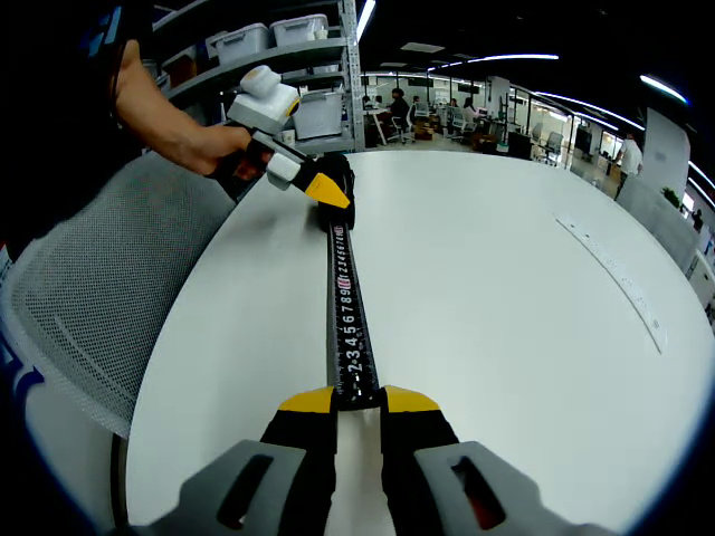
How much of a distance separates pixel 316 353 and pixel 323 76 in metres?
2.351

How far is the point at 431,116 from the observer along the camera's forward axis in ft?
15.310

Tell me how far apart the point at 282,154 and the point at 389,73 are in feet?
21.373

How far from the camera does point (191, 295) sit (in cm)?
22.3

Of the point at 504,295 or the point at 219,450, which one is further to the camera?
the point at 504,295

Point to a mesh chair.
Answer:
[101,302]

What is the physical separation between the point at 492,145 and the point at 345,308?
4.913 m

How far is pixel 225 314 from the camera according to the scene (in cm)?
20.1

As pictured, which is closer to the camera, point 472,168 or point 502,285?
point 502,285

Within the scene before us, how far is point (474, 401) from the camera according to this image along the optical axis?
0.424 feet

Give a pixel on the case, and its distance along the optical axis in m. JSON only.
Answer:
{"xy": [345, 171], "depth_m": 0.274}

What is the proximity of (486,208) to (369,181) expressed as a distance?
0.730 ft

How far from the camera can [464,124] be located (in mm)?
3992

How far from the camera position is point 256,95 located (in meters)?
0.186

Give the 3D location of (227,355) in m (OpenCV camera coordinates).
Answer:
(-0.112, 0.067, 0.166)

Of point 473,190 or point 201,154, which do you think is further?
point 473,190

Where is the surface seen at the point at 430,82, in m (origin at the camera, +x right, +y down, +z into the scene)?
(1.779, -4.976, 4.369)

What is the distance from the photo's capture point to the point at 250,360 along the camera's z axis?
16.4 centimetres

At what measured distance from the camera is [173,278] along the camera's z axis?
10.12 inches

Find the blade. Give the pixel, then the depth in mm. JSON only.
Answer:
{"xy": [348, 325], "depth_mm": 153}
